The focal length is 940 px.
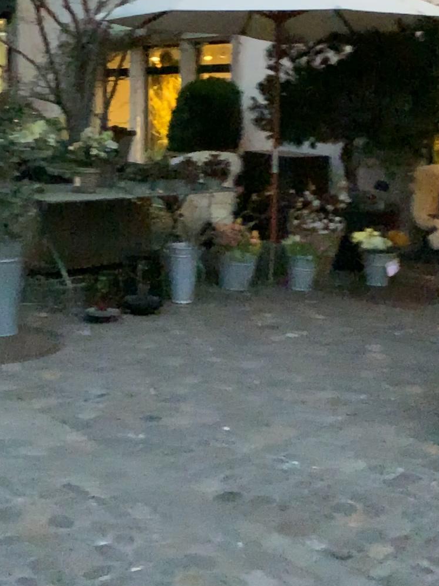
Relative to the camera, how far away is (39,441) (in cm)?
367

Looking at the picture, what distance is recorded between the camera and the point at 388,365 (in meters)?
4.89

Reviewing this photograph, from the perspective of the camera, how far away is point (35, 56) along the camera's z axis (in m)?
4.72

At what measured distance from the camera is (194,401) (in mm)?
4230

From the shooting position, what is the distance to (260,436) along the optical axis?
12.6 feet

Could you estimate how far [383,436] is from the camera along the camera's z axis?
392 centimetres

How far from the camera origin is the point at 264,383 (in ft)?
14.8

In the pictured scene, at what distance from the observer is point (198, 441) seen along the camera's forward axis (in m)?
3.78
